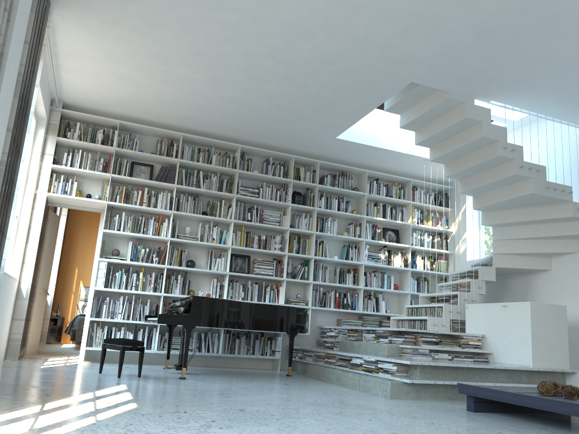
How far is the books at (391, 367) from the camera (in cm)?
487.6
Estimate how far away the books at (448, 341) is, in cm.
574.0
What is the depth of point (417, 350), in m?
5.428
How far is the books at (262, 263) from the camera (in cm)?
727.7
